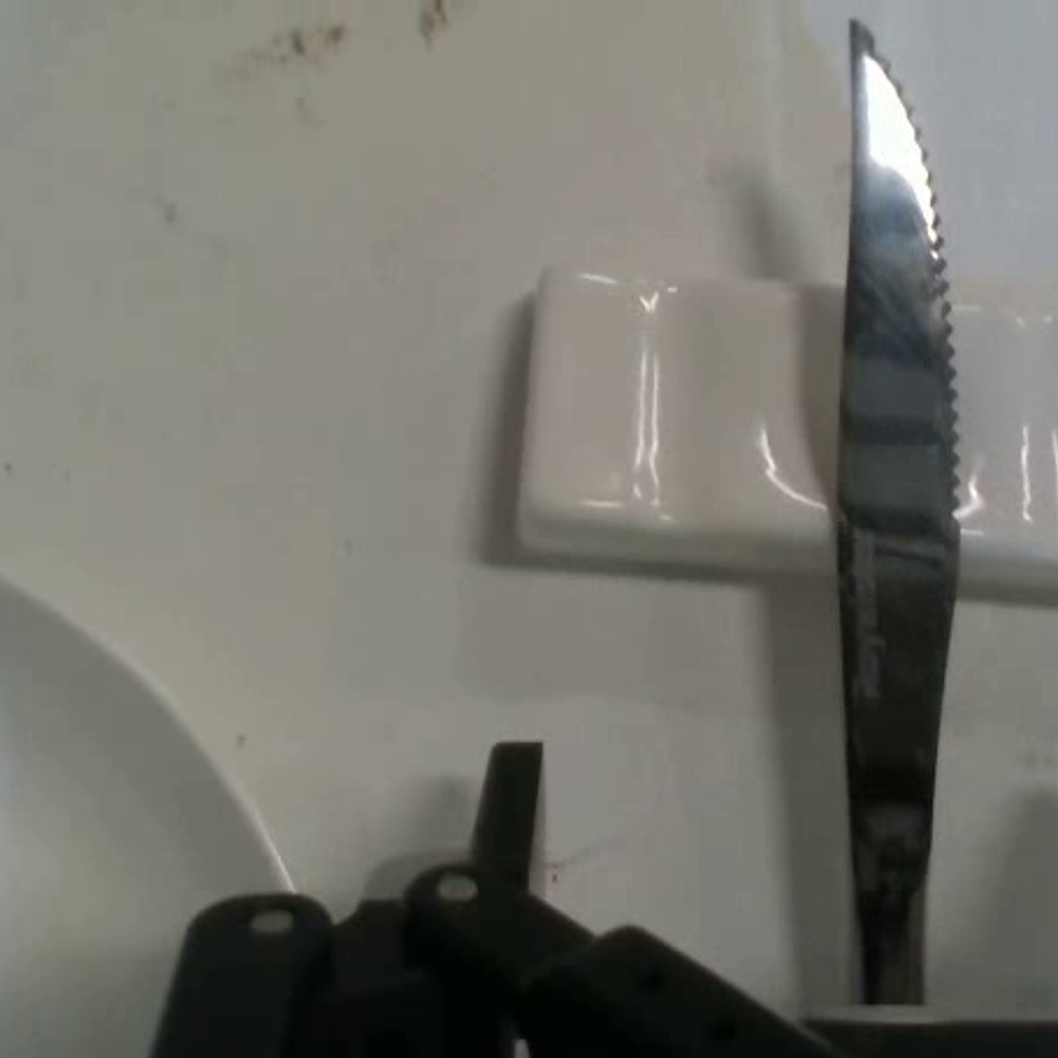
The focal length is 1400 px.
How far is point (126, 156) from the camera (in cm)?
21.9
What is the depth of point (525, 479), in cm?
19.6
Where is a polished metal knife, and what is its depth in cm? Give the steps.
Location: (899, 532)
Edges: (897, 82), (897, 1003)
Apparent size = 1003 - 82 = 921 px
Real size ≈ 13.7 cm
Depth = focal length · real size / apparent size = 1400 · 13.7 / 921 = 20.8 cm
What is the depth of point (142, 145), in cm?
22.0
